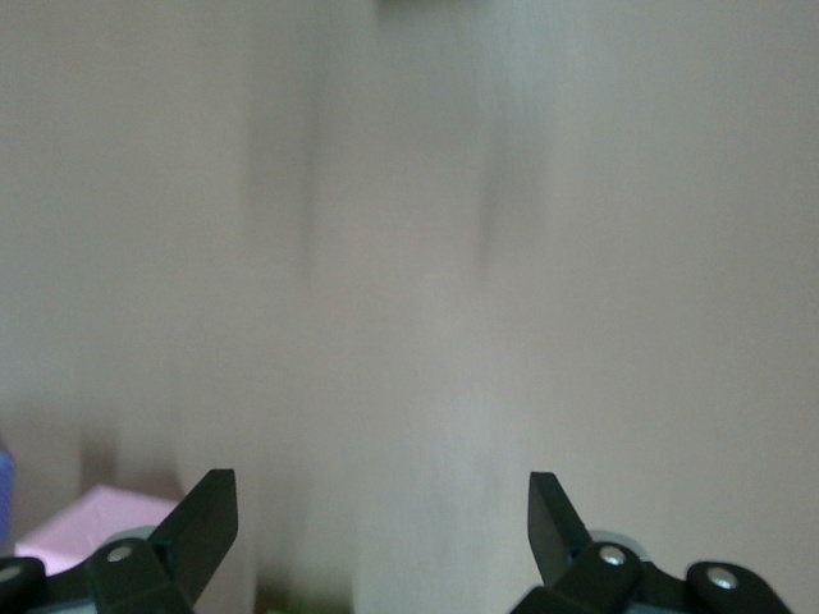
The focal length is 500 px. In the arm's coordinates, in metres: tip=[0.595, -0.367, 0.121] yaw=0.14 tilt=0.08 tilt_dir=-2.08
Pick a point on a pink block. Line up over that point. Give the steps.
Pink block: pixel (106, 511)
Going straight down, the gripper lands at: (406, 386)
Error right in the picture ≈ -0.178 m
Error up in the picture ≈ -0.070 m
Picture right, in the arm's axes = (cos(yaw), sin(yaw)) = (cos(0.14), sin(0.14)) = (0.990, 0.140)
Picture up, in the arm's axes = (-sin(yaw), cos(yaw)) = (-0.140, 0.990)
Move = error right * picture right + error up * picture up = -0.178 * (0.990, 0.140) + (-0.070) * (-0.140, 0.990) = (-0.166, -0.094) m
Target = tip + move = (0.595, -0.367) + (-0.166, -0.094) = (0.429, -0.461) m
Length of the move = sqrt((-0.166)^2 + (-0.094)^2) = 0.191 m
Lined up before the move (within 0.02 m)? 0.191 >= 0.02, so no
